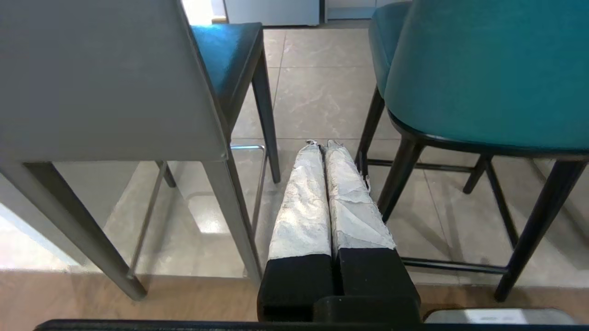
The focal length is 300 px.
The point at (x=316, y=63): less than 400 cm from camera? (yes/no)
Yes.
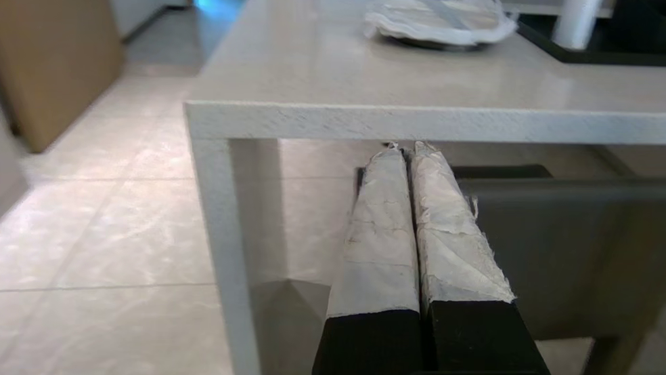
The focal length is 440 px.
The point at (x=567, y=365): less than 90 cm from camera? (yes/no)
No.
